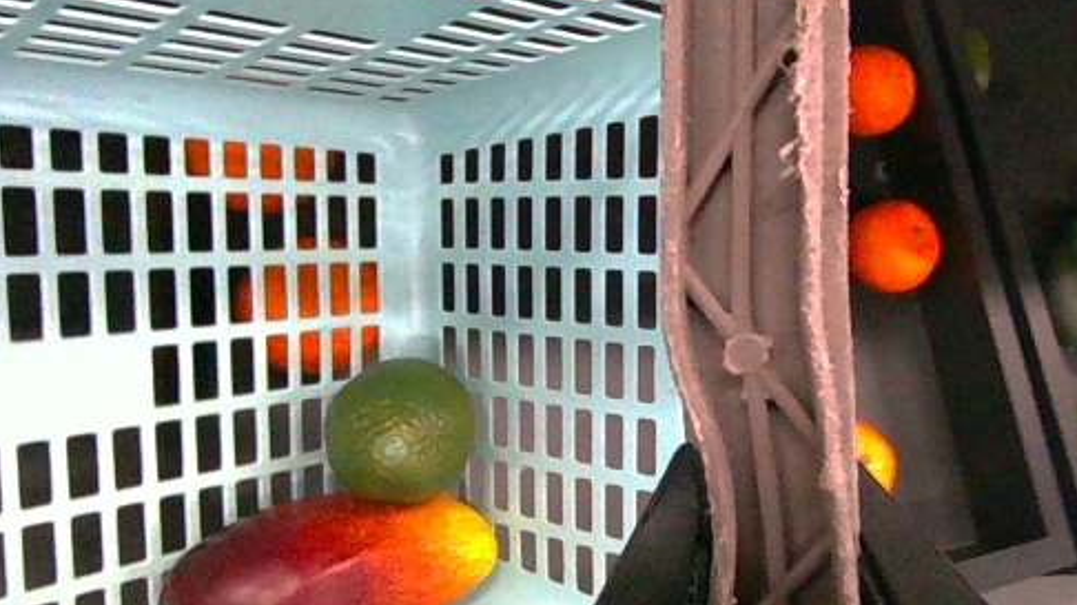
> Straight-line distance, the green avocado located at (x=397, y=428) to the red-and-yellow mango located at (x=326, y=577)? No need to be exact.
about 2 in
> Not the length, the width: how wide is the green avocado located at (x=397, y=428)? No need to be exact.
about 2 in
